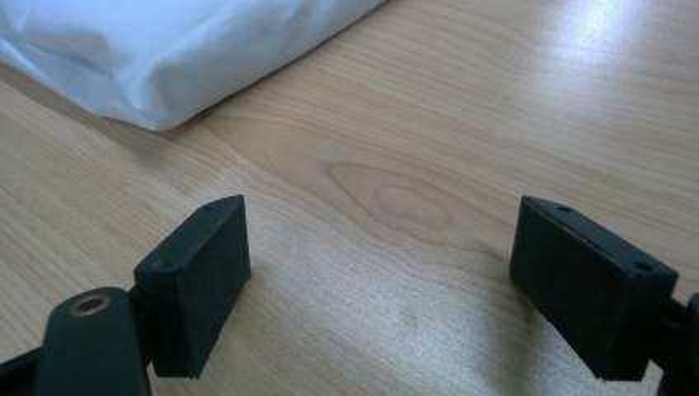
What distance is the table near [429, 149] from the camera at? Roughly is fine.
approximately 0.13 meters
Report the depth value at the surface at [457, 307]. Roughly is fine.
approximately 0.10 meters
Which is closer: the surface at [436, 116], the surface at [134, 263]?
the surface at [134, 263]
Is the surface at [661, 134] more in the foreground than the surface at [106, 40]?
nope
Quick one: the surface at [299, 32] or the surface at [208, 248], which is farther out from the camera?
the surface at [299, 32]
Say how far the surface at [134, 263] is from the table near [429, 149]. Roughly is fine.
approximately 0.10 meters
